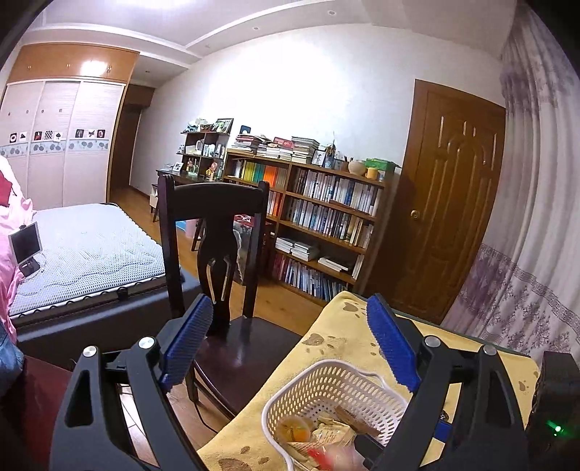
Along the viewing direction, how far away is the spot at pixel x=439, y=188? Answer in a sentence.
Its depth is about 1.41 m.
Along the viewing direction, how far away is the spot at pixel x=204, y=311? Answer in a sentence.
Its depth is about 0.10 m.
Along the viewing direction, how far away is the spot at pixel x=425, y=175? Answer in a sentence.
Its depth is about 1.46 m.
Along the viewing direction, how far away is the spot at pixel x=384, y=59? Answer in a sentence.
Its depth is about 1.41 m.
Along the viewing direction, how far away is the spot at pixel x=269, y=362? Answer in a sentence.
Its depth is about 0.66 m.
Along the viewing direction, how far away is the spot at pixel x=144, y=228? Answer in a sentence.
Its depth is about 2.48 m.
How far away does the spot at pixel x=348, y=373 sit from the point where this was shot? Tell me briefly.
0.26 m or so.
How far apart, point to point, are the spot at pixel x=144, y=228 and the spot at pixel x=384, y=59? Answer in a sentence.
It's about 3.33 m.
